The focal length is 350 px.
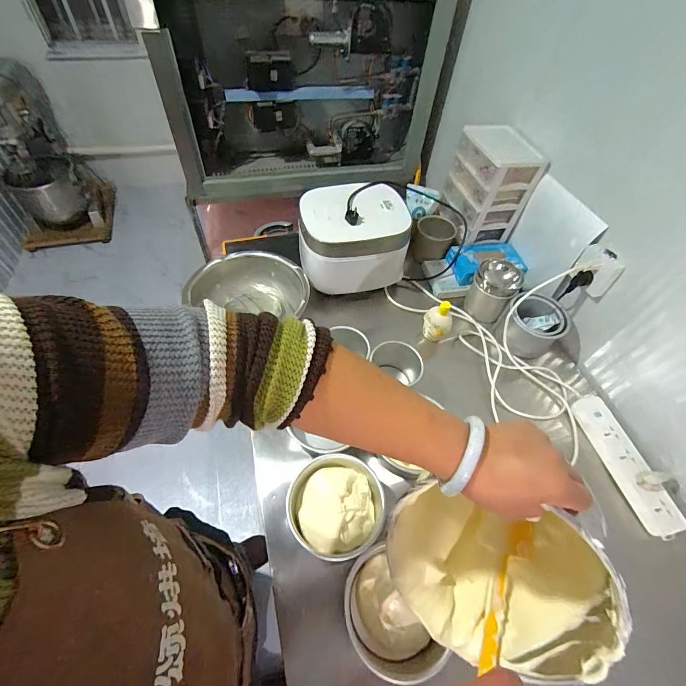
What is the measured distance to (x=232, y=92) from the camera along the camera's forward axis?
3.511 ft

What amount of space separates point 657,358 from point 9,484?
3.119 feet

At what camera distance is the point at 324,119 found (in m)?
1.227

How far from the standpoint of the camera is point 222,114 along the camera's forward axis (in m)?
1.132

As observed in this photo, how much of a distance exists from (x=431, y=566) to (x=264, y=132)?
1.294m

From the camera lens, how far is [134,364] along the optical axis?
232mm

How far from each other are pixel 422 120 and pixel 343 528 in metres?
1.252

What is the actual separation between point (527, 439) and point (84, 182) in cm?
242.8

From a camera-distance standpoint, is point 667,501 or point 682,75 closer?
point 667,501

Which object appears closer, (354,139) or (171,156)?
(354,139)

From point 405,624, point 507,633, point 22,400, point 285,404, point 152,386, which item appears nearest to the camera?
point 22,400

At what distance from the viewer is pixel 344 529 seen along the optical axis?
1.871 feet

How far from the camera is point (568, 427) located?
0.770m

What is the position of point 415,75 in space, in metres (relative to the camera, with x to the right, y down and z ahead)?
(0.230, -0.846, 1.115)

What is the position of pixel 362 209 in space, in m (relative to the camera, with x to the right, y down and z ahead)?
(0.047, -0.312, 0.825)

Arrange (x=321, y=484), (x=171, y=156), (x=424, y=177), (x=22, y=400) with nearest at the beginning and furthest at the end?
(x=22, y=400) → (x=321, y=484) → (x=424, y=177) → (x=171, y=156)

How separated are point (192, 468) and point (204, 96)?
1237 millimetres

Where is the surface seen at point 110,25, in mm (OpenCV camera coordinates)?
(-1198, -1631, 1817)

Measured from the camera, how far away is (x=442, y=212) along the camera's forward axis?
103.1 centimetres

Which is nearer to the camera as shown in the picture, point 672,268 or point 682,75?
point 672,268

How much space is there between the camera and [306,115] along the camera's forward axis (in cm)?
121.8

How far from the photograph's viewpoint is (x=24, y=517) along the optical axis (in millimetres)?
207

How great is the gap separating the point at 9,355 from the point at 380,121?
134.1 cm
